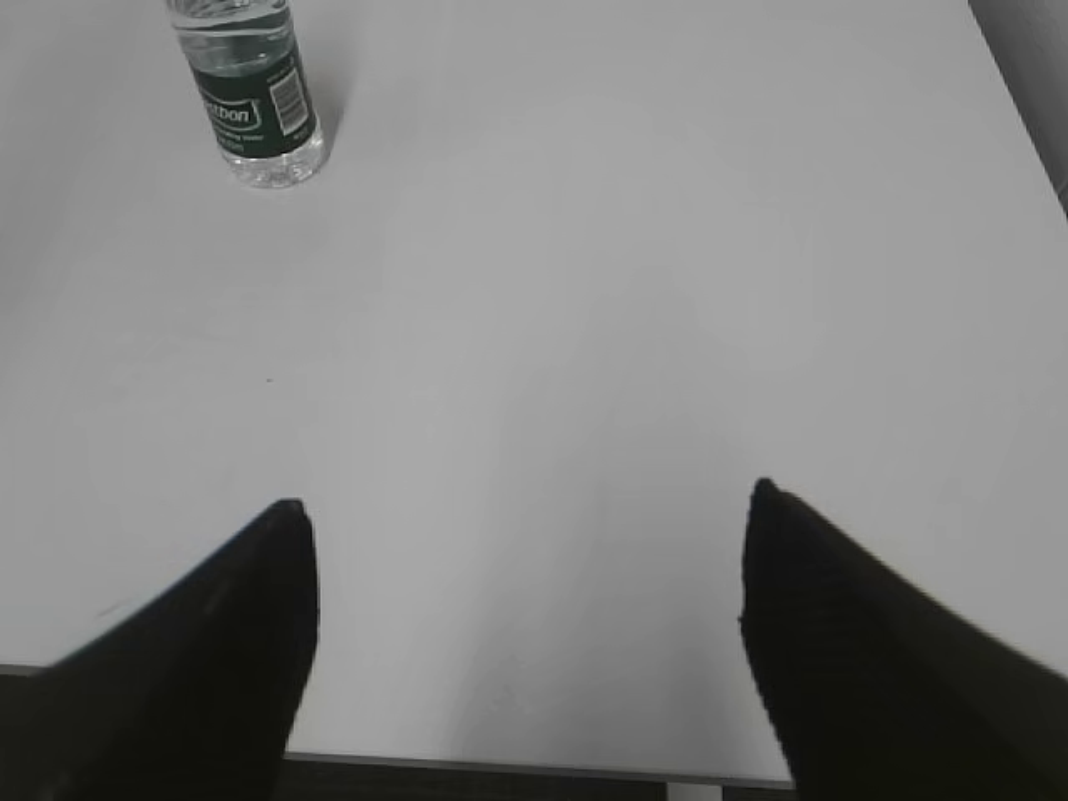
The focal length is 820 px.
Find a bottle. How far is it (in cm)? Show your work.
Pixel: (252, 92)
Opposite edges: (201, 100), (305, 72)
Size in the image = sqrt((305 - 201)**2 + (100 - 72)**2) = 108 px
Real size ~ 5.6 cm
Distance = focal length * real size / size in the image = 820 * 5.6 / 108 = 42.5 cm
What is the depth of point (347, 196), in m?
0.475
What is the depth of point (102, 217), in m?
0.465
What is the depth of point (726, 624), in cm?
33.0
